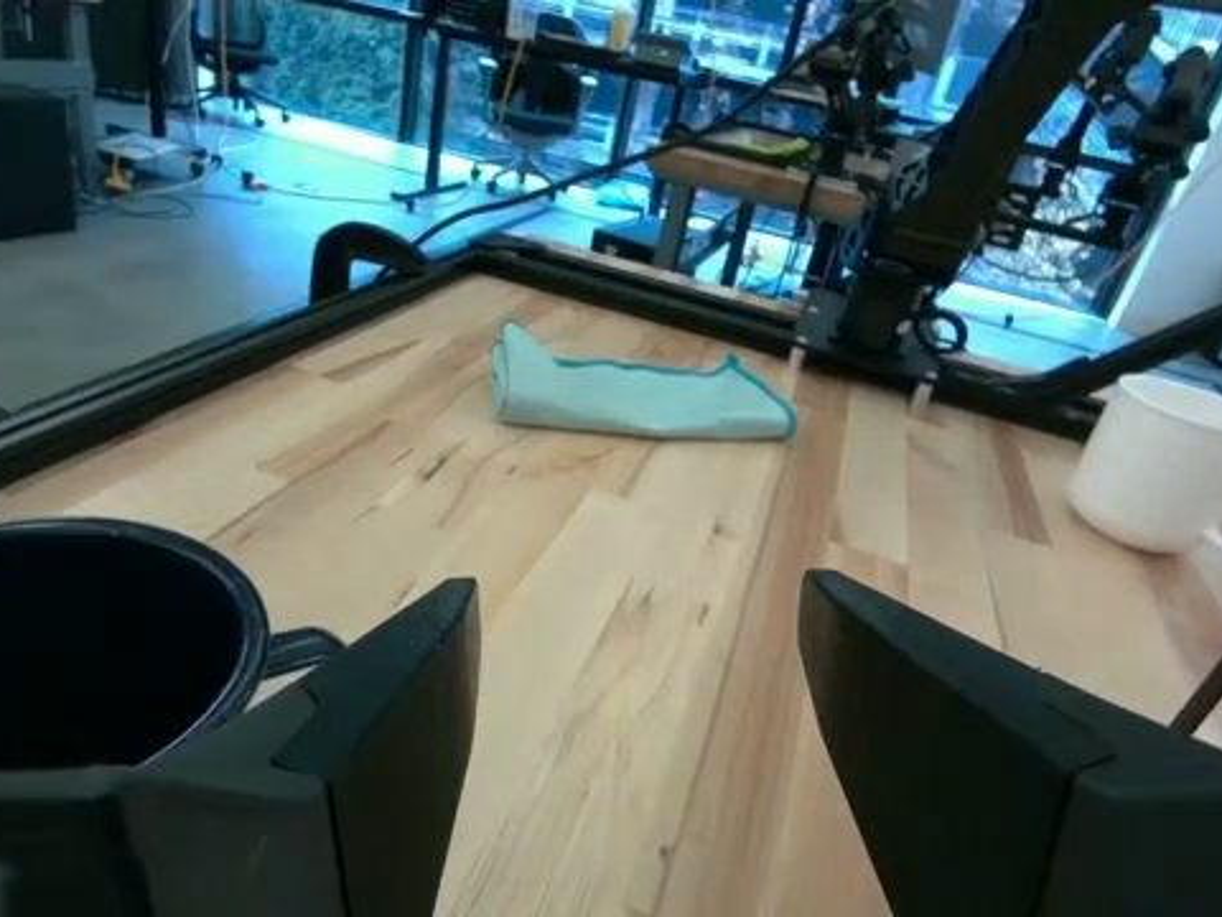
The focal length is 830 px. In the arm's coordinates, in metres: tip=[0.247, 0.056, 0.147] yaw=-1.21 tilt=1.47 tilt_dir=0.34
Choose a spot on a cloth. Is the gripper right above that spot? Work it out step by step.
Cloth: pixel (607, 396)
Where the gripper would land: below the image
Offset right in the image ≈ 0.045 m
Offset up in the image ≈ 0.422 m
Image right, in the arm's axes = (cos(yaw), sin(yaw)) = (cos(-1.21), sin(-1.21)) = (0.353, -0.936)
Image up, in the arm's axes = (-sin(yaw), cos(yaw)) = (0.936, 0.353)
Move = offset right · image right + offset up · image up = 0.045 · (0.353, -0.936) + 0.422 · (0.936, 0.353) = (0.411, 0.107) m
Target = tip + move = (0.247, 0.056) + (0.411, 0.107) = (0.658, 0.163) m
Distance to move = √(0.411² + 0.107²) = 0.425 m
Lined up (within 0.02 m)? 0.425 ≥ 0.02, so no
